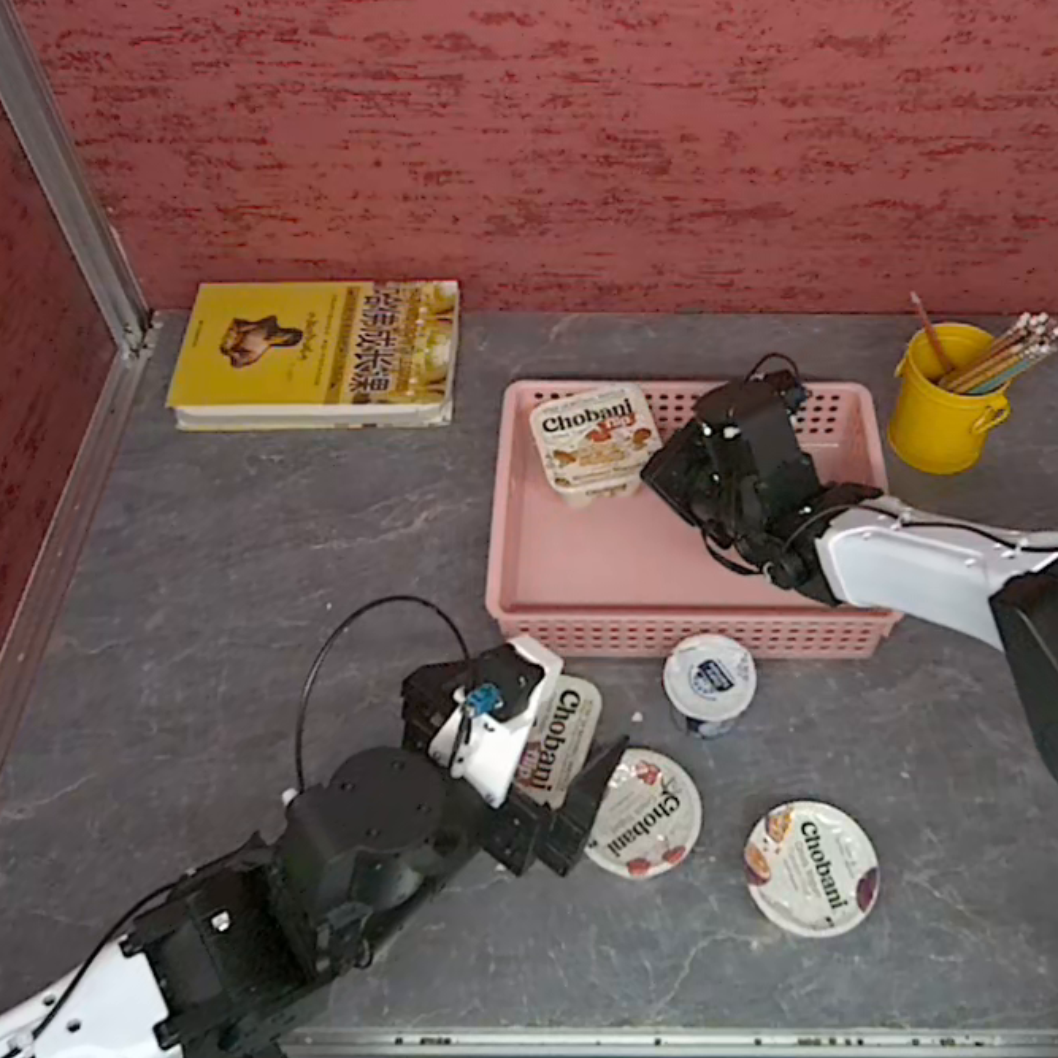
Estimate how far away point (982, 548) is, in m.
0.637
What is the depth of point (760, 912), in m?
0.798
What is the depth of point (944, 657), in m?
0.982
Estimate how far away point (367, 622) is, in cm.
56.2
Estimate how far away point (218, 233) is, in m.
1.194
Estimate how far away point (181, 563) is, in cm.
103.9
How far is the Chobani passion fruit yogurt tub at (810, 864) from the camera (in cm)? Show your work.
Actual size ≈ 9.8 cm
Opposite edges: (762, 913), (859, 816)
Size in pixels = √((859 − 762)² + (913 − 816)²) = 137 px
Focal length ≈ 1150 px
Distance = focal length × actual size ÷ size in pixels = 1150 × 9.8 ÷ 137 = 82.3 cm
